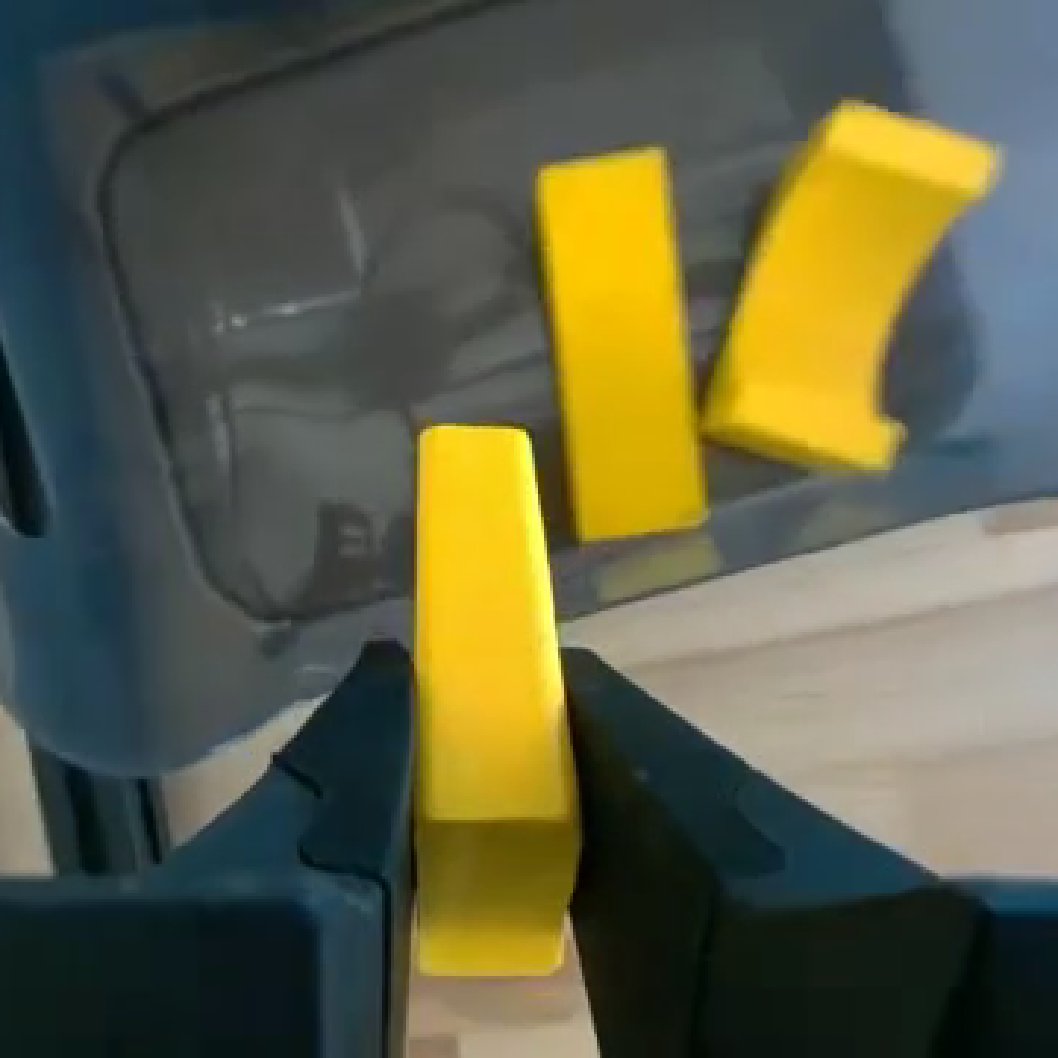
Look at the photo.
Q1. If this picture were rotated 90 degrees counterclockwise, which of the straight bar seen at [618, 339] or the yellow block seen at [489, 692] would be further left?
A1. the straight bar

Q2. Suppose both were swapped for identical balls at the same spots. Which ball would appear tinier, the straight bar seen at [618, 339] or the yellow block seen at [489, 692]?
A2. the straight bar

